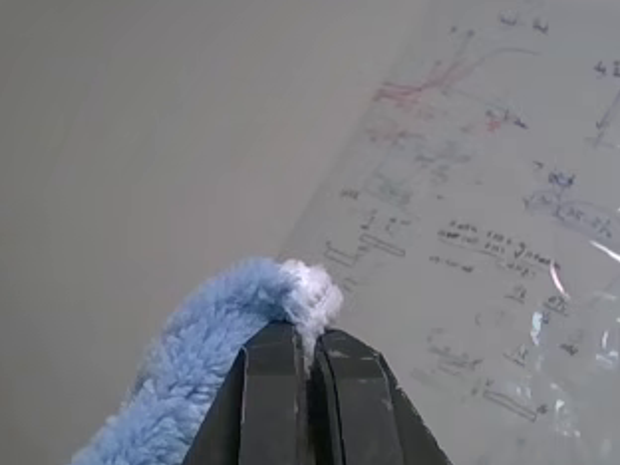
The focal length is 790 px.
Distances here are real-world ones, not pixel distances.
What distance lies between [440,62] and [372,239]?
421mm

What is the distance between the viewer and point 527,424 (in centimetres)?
135.5

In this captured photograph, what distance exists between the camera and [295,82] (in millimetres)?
1872

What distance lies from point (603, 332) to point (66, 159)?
1387 millimetres

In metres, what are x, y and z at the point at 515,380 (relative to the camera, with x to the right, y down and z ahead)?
(0.354, 0.259, 1.393)

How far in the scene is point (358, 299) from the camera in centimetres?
157.5

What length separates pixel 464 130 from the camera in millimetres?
1648

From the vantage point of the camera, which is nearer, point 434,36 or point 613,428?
point 613,428

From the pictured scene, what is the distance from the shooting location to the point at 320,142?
177.1 cm

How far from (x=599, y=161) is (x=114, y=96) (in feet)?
4.022

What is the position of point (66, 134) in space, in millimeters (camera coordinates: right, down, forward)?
(-665, -269, 2107)

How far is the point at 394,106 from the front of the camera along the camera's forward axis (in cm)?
173.4

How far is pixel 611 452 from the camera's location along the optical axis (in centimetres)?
129.1

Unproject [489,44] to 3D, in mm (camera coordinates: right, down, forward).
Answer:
(370, -388, 1708)

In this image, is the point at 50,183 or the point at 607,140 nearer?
the point at 607,140

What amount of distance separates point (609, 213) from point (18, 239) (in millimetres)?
1412

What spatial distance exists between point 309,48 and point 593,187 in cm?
74.5

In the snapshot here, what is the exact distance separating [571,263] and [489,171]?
24.8 centimetres

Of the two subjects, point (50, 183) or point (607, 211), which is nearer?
point (607, 211)

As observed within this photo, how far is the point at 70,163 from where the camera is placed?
6.737 feet

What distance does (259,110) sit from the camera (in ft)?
6.164
